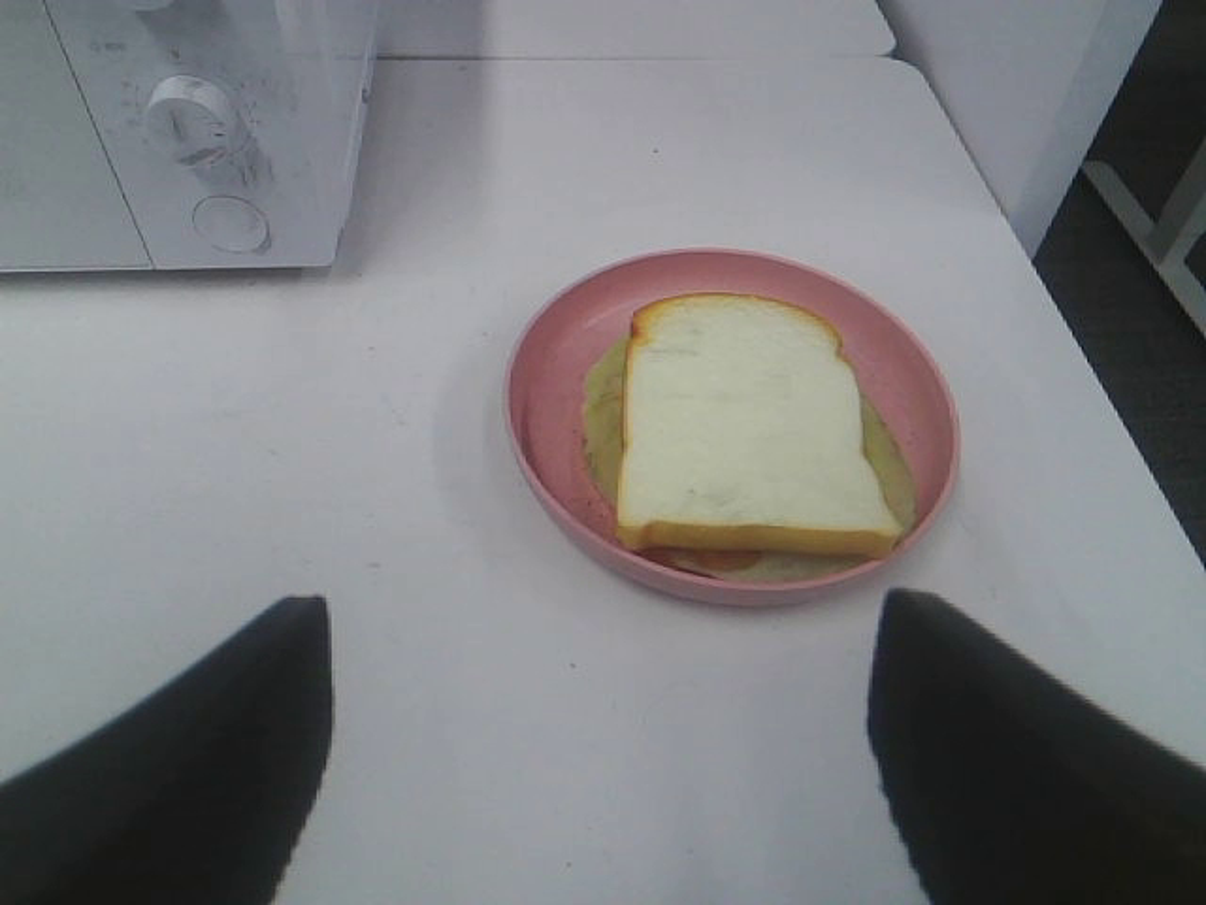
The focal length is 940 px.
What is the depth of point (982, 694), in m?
0.09
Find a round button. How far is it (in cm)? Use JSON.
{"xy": [228, 221], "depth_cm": 47.7}
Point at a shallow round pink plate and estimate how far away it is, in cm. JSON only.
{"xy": [575, 329], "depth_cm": 48.5}
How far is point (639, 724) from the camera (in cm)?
36.5
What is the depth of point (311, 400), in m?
0.47
